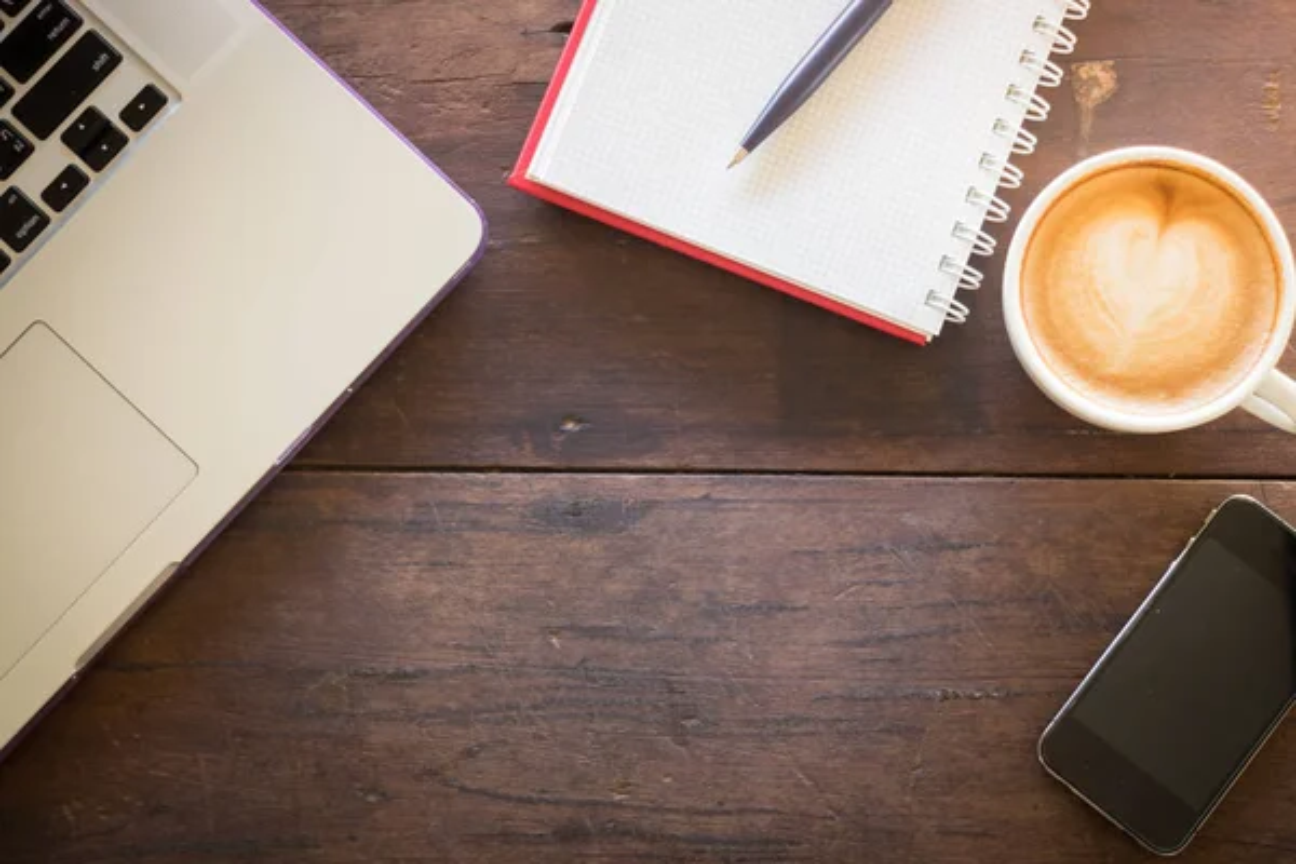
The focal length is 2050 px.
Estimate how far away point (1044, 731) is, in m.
0.78
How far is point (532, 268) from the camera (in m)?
0.79
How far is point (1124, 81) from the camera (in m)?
0.78
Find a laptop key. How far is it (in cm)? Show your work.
Location: (68, 85)
Edges: (27, 126), (106, 44)
Size in pixels = sqrt((106 - 27)^2 + (126 - 44)^2) = 114 px
Real size ≈ 4.0 cm
Distance from the camera = focal length * real size / size in pixels = 2050 * 4.0 / 114 = 71.9 cm
